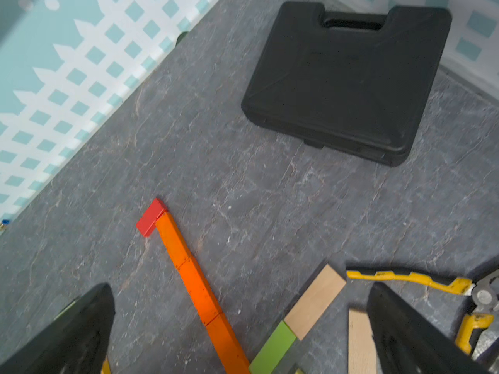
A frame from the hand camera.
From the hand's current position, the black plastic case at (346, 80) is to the right.
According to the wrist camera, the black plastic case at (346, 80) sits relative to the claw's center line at 2 cm up.
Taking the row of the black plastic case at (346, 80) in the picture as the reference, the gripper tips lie below it.
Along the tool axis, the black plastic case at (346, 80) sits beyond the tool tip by 29 cm.
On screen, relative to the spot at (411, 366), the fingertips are higher.
